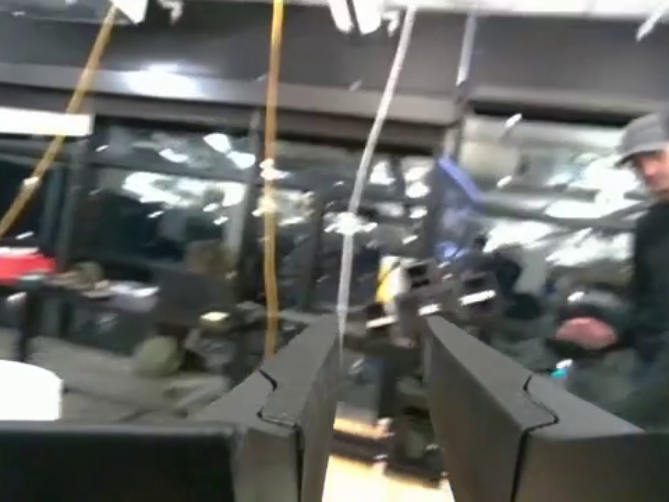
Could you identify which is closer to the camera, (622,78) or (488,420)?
(488,420)

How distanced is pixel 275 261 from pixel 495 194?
5.846ft

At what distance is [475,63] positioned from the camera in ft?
10.758

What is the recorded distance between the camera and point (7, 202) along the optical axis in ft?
13.121

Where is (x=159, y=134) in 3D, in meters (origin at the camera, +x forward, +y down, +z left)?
(3.849, -0.991, 1.491)

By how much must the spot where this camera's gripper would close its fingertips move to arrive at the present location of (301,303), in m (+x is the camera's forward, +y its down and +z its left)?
(1.339, 0.148, 0.116)

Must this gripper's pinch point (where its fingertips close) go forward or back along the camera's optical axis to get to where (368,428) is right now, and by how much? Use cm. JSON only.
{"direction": "forward", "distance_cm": 76.5}

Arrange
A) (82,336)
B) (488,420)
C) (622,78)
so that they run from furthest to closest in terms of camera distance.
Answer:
1. (82,336)
2. (622,78)
3. (488,420)

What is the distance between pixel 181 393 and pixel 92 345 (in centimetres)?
110.0

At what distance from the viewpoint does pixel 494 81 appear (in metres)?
3.248

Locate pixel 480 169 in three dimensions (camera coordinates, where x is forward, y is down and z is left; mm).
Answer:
(3403, -615, -1100)

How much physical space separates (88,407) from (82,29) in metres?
3.037

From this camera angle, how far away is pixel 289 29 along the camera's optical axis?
11.619 ft

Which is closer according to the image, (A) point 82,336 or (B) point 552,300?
(B) point 552,300

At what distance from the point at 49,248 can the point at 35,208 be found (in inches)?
15.06

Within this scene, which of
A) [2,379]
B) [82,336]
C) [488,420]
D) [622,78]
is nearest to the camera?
[488,420]

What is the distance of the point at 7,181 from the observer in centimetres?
399.4

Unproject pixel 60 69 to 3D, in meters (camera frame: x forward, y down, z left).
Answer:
(3.790, -1.531, 2.307)

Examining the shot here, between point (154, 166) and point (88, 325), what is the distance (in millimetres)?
1464

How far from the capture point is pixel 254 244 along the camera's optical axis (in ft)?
12.161

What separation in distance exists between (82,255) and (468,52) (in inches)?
141.21

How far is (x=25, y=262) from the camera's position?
245.5 cm

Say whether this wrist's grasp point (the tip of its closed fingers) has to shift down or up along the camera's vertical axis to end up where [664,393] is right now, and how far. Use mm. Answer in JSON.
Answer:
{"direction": "down", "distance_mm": 193}

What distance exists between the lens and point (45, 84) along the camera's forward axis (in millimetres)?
3798

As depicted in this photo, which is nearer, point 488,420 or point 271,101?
point 488,420

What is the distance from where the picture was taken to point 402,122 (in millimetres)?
3488

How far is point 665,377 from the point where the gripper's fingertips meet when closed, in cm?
75.3
